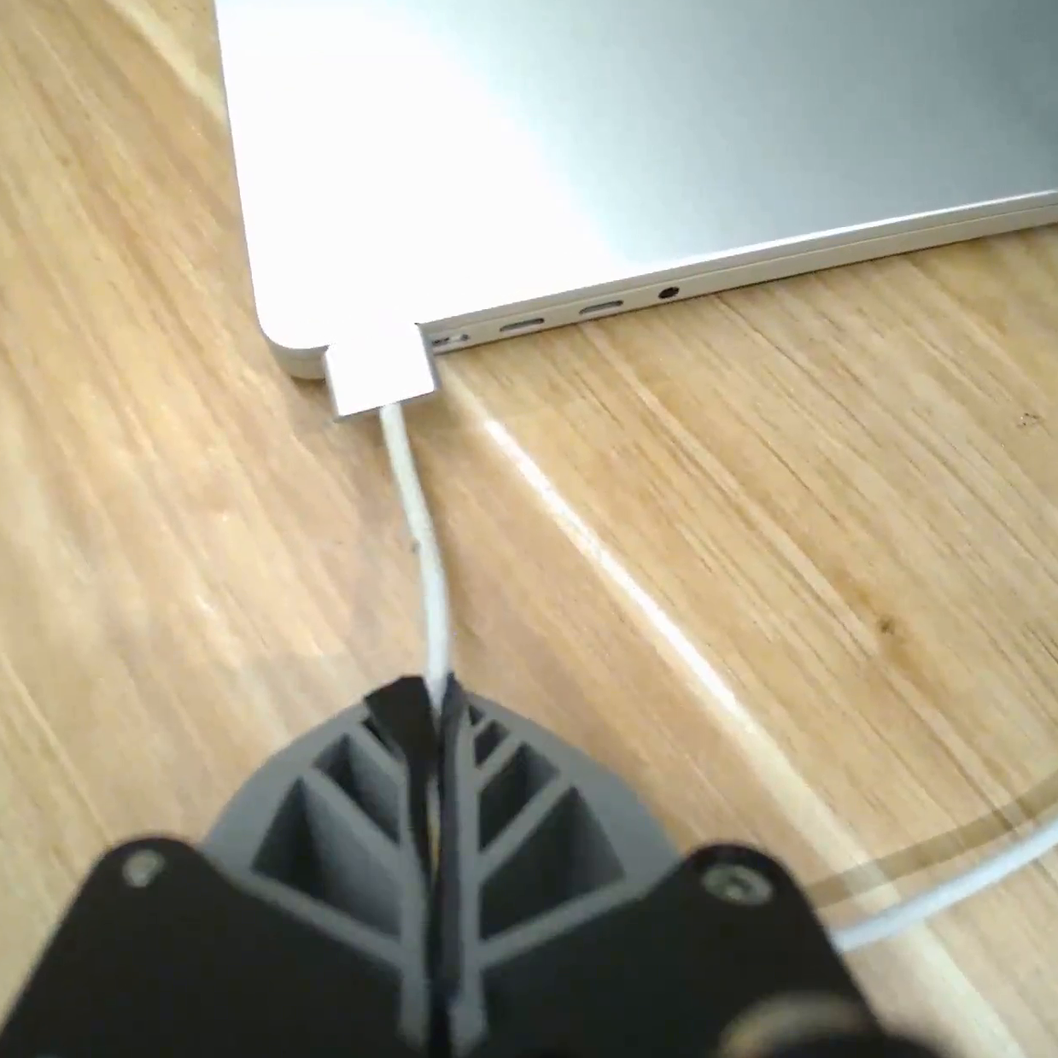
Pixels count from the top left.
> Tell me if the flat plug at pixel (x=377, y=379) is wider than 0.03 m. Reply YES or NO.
NO
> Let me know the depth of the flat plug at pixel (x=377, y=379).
Approximately 14.0 cm.
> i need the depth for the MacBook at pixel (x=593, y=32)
Looks like 16.5 cm.
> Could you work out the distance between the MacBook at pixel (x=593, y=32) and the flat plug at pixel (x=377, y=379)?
Around 9.0 cm, point to point.
